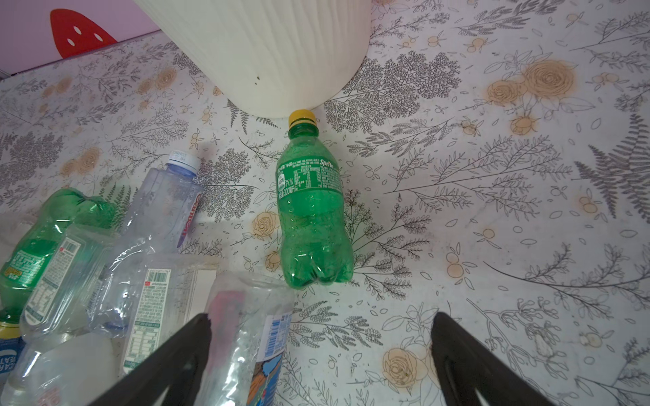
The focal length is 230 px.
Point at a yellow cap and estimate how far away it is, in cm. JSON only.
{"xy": [301, 116], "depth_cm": 23.2}
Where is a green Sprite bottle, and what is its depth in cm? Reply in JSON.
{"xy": [317, 258], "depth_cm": 17.2}
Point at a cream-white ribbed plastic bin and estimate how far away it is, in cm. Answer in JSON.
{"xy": [281, 52], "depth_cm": 20.4}
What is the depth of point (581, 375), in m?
0.159
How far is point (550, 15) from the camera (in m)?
0.245
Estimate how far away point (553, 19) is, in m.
0.242
